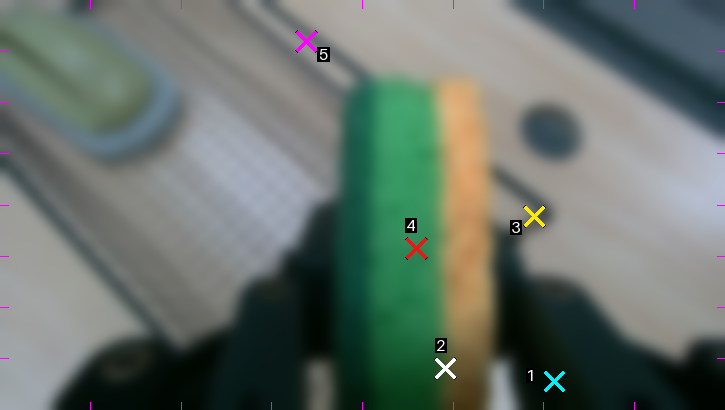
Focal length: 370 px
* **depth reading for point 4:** 6.2 cm.
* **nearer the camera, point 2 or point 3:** Point 2.
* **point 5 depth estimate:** 30.1 cm.
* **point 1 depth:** 5.6 cm.
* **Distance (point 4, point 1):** 2.9 cm.
